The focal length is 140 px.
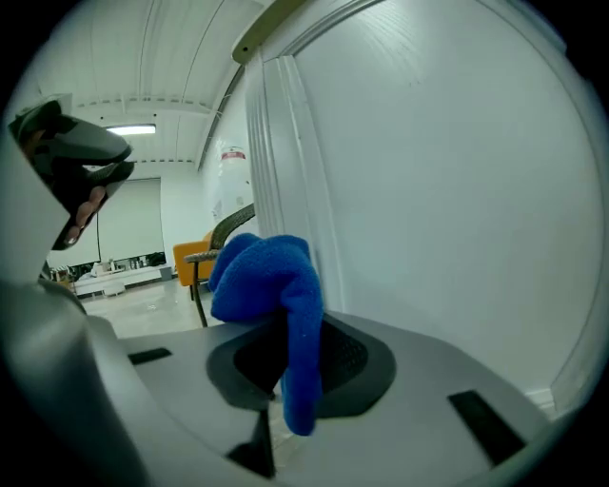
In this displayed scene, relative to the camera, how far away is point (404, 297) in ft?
0.250

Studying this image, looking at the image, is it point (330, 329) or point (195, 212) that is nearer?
point (330, 329)

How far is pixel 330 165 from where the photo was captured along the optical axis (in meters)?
0.097

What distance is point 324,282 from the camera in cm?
11.6

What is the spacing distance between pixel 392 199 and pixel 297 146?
0.088 metres

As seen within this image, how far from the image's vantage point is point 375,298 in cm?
9.0

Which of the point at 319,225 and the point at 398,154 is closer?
the point at 398,154

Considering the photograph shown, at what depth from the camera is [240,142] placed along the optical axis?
3.174 feet

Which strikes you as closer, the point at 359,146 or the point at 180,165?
the point at 359,146

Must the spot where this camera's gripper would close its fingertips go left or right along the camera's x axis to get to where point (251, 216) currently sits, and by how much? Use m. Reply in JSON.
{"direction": "left", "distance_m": 0.307}

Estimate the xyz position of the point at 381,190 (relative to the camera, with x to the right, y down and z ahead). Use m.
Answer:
(0.045, -0.030, 0.078)

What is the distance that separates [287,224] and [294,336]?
0.091m

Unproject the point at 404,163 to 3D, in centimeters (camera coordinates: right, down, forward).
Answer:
(5.5, -4.4, 6.5)

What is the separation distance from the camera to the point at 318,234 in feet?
0.365

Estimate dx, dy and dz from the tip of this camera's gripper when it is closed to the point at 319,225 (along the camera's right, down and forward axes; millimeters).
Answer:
(17, -64, 3)

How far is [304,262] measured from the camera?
0.284 feet

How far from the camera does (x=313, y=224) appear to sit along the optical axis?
112mm

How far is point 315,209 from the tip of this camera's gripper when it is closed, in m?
0.078

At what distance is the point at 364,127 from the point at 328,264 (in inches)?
3.97

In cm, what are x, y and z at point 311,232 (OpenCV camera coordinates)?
(0.5, -0.7, 11.5)

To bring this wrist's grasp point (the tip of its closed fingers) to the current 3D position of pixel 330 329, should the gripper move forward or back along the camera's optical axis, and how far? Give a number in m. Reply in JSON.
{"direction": "back", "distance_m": 0.028}

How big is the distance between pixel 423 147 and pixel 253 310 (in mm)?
136

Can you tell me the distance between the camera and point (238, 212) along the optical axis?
768mm

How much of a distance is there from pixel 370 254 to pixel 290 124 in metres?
0.131

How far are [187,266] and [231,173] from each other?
3.023ft

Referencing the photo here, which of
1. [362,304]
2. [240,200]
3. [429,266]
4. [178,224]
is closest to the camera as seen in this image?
[429,266]

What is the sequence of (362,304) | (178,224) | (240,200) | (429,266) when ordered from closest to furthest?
(429,266) < (362,304) < (240,200) < (178,224)
